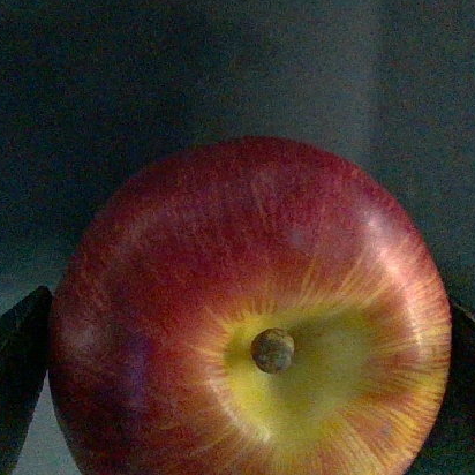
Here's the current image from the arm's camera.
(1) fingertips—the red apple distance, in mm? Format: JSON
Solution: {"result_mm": 28}
